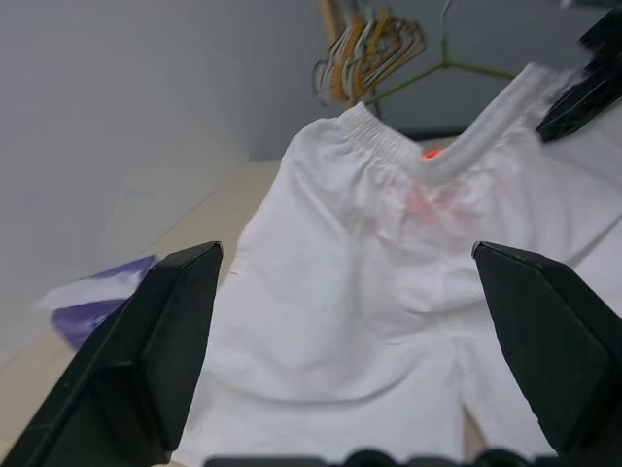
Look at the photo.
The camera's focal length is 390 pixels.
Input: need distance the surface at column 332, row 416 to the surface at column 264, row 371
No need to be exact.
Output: 7 centimeters.
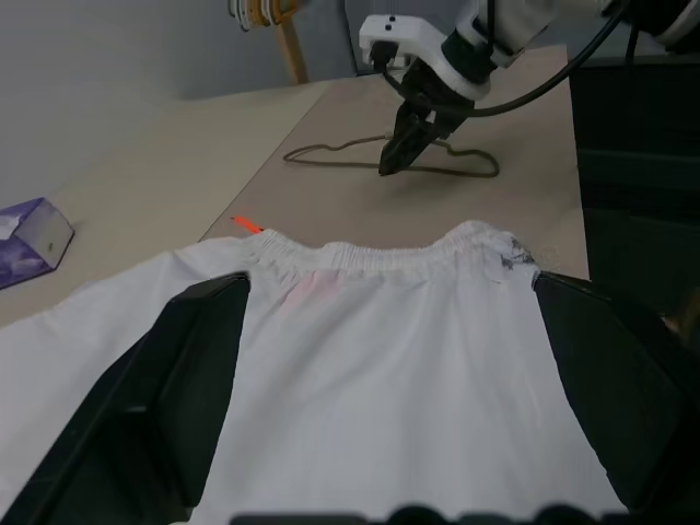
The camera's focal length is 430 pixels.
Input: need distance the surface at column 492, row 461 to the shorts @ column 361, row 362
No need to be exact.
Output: 10 centimeters.
